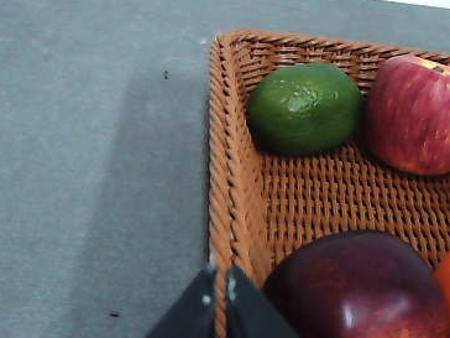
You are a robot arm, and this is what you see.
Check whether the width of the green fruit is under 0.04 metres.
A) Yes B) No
B)
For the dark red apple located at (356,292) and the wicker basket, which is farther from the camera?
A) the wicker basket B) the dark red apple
A)
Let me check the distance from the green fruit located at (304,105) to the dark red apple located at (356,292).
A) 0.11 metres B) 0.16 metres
B)
